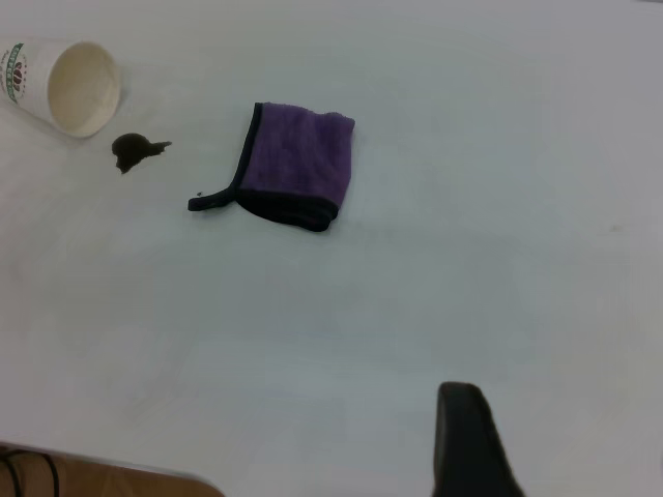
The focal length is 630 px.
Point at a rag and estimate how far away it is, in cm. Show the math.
Location: (295, 167)
Endpoints: (264, 218), (284, 104)
Size in pixels = sqrt((284 - 264)^2 + (218 - 104)^2) = 116 px
Real size ≈ 11.3 cm
Depth = focal length * real size / size in pixels = 630 * 11.3 / 116 = 61.4 cm
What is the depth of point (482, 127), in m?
0.60
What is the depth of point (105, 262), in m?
0.55
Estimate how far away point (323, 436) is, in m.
0.47
